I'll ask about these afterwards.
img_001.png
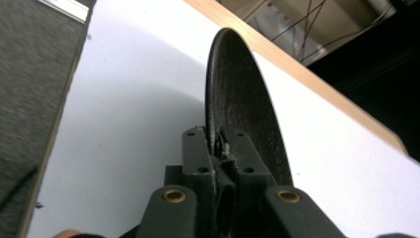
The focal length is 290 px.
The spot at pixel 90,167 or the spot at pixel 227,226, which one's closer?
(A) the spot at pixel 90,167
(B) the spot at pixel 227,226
(B) the spot at pixel 227,226
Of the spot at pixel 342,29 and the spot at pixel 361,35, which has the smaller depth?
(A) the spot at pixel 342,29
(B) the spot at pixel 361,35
(B) the spot at pixel 361,35
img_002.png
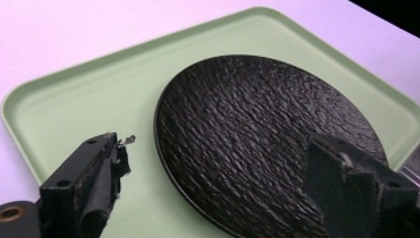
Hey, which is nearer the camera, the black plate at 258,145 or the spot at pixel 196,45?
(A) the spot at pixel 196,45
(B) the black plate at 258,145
(B) the black plate at 258,145
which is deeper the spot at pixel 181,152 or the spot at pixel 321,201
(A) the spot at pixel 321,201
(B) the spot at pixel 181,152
(B) the spot at pixel 181,152
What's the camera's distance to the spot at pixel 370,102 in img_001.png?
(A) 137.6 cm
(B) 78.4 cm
(A) 137.6 cm
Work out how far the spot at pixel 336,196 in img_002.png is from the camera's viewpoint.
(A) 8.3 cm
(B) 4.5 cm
(A) 8.3 cm
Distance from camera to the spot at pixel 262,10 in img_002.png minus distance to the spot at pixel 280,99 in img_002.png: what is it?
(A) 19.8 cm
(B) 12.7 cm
(B) 12.7 cm
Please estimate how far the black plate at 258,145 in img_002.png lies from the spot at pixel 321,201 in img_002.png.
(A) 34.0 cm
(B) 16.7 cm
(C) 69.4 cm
(B) 16.7 cm
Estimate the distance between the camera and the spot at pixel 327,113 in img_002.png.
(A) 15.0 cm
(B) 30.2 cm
(B) 30.2 cm
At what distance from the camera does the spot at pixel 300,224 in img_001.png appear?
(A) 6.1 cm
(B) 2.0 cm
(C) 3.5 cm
(A) 6.1 cm
